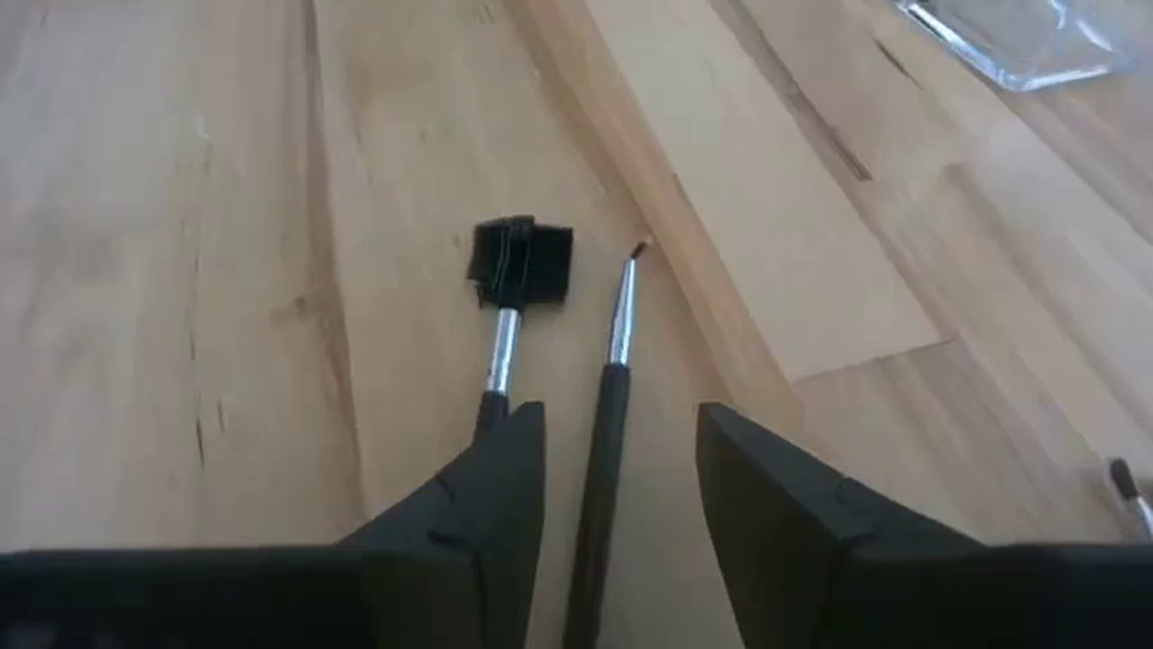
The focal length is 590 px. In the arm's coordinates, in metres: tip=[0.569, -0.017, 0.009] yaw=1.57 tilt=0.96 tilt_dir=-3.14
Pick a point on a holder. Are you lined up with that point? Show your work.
Holder: at (1018, 36)
Going straight down, the gripper lands at: (623, 449)
Error right in the image ≈ 0.142 m
Error up in the image ≈ 0.148 m
Image right, in the arm's axes = (cos(yaw), sin(yaw)) = (cos(1.57), sin(1.57)) = (0.001, 1.000)
Image up, in the arm's axes = (-sin(yaw), cos(yaw)) = (-1.000, 0.001)
Move = error right · image right + error up · image up = 0.142 · (0.001, 1.000) + 0.148 · (-1.000, 0.001) = (-0.148, 0.142) m
Goal = tip + move = (0.569, -0.017) + (-0.148, 0.142) = (0.421, 0.125) m
Length of the move = √((-0.148)² + 0.142²) = 0.205 m
Lined up (within 0.02 m)? 0.205 ≥ 0.02, so no
